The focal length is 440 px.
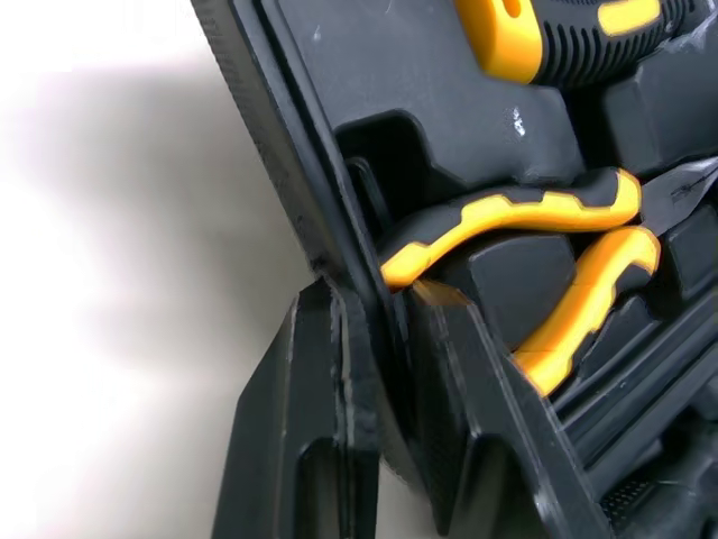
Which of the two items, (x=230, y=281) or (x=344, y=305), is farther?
(x=230, y=281)

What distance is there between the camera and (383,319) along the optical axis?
0.083 metres

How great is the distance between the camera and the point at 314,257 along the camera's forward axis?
0.090m

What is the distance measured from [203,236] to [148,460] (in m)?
0.062

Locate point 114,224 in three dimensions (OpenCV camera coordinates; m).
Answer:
(-0.072, -0.013, 0.128)

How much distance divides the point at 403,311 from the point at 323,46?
54 millimetres

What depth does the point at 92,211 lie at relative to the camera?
12.9 cm

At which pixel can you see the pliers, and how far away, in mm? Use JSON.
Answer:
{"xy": [527, 215], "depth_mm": 108}

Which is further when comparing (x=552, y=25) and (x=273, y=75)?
(x=552, y=25)

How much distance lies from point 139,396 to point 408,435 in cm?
7.2

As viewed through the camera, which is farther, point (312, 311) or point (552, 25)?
point (552, 25)

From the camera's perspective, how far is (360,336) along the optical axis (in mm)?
69

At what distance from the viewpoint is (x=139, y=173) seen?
136 mm

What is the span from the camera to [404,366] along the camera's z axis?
0.084 meters

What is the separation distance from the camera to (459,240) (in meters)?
0.097

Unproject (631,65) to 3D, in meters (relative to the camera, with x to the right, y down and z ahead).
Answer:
(0.083, -0.062, 0.133)

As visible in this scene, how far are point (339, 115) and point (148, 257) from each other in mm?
73

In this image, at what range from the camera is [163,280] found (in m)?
0.124
